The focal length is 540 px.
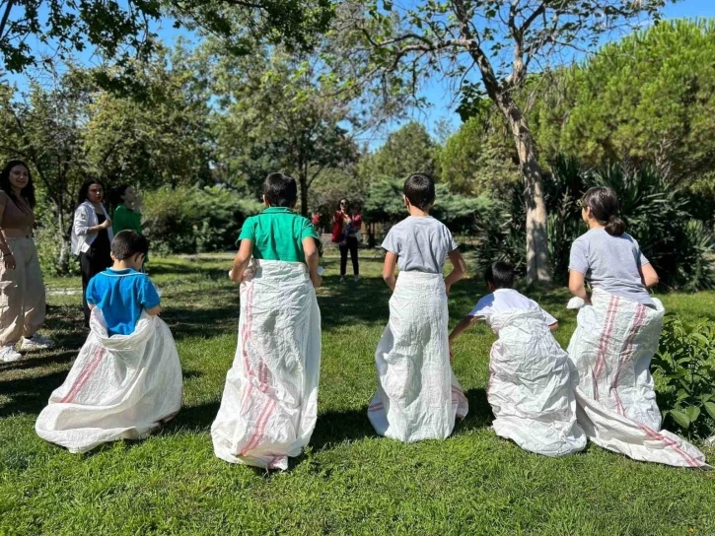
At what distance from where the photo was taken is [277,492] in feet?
9.99

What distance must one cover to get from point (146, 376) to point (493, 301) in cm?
245

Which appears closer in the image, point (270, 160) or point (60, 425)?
point (60, 425)

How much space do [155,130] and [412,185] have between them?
12.1 metres

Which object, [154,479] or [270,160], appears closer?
[154,479]

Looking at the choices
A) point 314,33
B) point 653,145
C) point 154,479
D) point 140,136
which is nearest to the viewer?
point 154,479

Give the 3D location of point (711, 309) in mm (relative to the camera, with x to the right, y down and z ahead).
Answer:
(5770, 683, 8838)

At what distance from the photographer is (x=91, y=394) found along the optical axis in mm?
3590

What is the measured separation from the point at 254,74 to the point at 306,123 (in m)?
2.58

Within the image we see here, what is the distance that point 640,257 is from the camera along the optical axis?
12.0ft

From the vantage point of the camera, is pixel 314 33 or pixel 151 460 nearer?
pixel 151 460

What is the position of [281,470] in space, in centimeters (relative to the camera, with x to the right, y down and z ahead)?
(-46, 122, 328)

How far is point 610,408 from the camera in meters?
3.61

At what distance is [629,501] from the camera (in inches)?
116

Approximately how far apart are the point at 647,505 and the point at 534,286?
825 centimetres

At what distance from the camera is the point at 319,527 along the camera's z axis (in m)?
2.72

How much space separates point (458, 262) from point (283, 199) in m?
1.29

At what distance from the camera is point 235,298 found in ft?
32.2

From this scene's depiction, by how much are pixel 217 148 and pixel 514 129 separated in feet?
80.5

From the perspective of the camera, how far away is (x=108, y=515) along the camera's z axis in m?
2.78

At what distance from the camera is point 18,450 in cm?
344

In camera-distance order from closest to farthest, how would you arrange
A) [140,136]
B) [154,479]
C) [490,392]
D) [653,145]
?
[154,479]
[490,392]
[140,136]
[653,145]

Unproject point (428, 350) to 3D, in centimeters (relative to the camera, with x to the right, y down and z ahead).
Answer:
(48, 56, 369)
